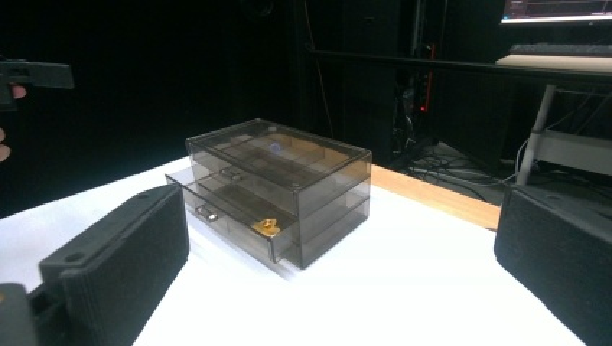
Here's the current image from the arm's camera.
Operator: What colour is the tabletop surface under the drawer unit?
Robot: White
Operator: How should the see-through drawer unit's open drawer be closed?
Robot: Push its front gently and evenly until it slides fully in.
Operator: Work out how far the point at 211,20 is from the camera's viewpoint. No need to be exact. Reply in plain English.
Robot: That's 1.1 meters.
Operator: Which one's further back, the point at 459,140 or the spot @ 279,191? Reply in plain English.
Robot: The point at 459,140 is further.
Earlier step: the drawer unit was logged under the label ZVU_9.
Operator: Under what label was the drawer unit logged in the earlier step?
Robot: ZVU_9
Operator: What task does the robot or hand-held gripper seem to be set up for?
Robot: It seems to be working with a small drawer unit, perhaps putting an item in or taking one out.
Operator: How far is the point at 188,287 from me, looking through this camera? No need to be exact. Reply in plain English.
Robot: It's about 0.3 meters away.
